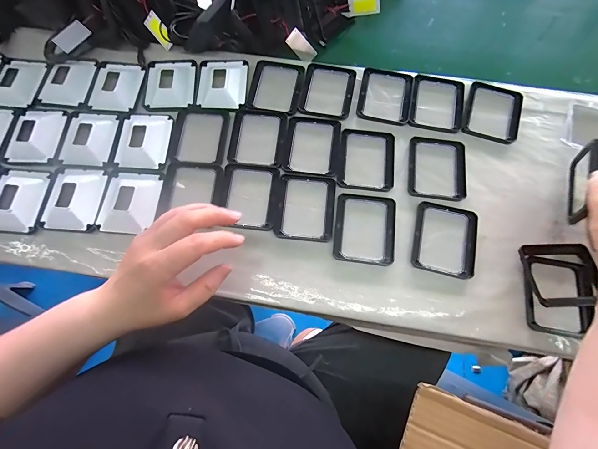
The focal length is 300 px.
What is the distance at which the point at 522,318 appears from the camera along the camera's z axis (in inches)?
12.57

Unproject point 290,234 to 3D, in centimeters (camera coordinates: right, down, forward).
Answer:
(-1.0, 1.1, 34.5)

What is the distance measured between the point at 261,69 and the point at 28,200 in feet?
1.085

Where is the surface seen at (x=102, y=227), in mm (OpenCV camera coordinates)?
(-223, 4, 339)

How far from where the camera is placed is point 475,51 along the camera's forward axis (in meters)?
0.441

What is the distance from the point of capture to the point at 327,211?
1.157 ft

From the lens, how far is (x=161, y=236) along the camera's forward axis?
24.0 cm

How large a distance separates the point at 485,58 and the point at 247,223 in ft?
1.378

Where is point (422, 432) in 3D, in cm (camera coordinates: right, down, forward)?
(12.3, 20.7, 29.7)

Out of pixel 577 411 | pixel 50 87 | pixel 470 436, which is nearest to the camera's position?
pixel 577 411

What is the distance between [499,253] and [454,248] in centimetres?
5.2

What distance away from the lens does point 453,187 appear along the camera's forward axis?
362 mm

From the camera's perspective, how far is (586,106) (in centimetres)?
39.6

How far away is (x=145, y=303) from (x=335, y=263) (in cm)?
19.2

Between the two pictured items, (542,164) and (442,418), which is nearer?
(442,418)

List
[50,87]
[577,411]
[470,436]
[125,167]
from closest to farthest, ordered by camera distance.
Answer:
1. [577,411]
2. [470,436]
3. [125,167]
4. [50,87]

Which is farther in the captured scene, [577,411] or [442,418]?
[442,418]

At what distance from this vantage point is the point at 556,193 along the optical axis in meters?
0.358

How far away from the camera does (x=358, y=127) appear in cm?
38.7

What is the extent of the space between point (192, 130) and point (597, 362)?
46.3cm

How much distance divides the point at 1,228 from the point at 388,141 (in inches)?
18.47

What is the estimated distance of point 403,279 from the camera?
1.079 ft

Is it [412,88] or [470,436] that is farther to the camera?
[412,88]
